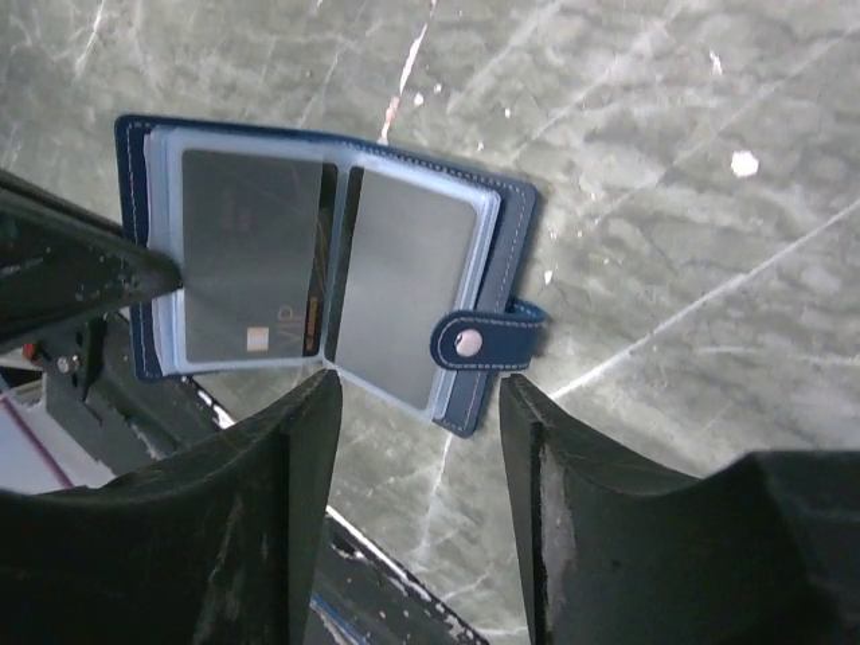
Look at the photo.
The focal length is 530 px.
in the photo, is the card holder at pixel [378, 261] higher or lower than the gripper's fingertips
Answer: higher
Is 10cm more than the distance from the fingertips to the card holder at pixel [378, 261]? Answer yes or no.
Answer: yes
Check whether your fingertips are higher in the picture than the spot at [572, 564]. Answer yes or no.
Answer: yes
